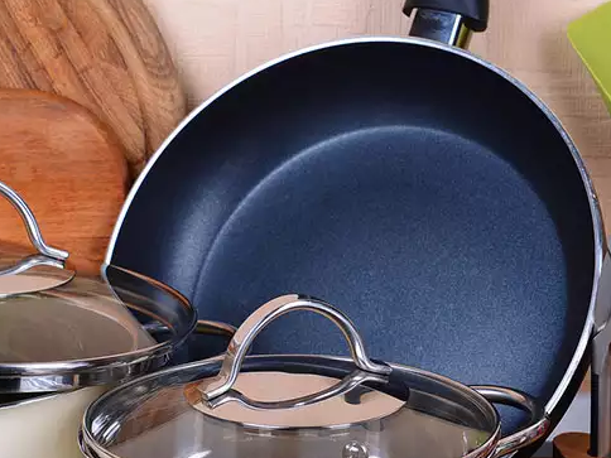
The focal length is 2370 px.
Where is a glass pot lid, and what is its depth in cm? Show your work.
Position in the image: (289, 423)
Edge pixels: (83, 425), (499, 423)
Size in pixels = sqrt((499 - 83)**2 + (425 - 423)**2) = 416 px
Real size ~ 16.8 cm
Depth = focal length * real size / size in pixels = 2370 * 16.8 / 416 = 95.7 cm
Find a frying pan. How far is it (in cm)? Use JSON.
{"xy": [398, 159], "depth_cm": 119.1}
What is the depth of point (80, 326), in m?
1.037
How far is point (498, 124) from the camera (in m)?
1.162
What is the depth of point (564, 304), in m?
1.128
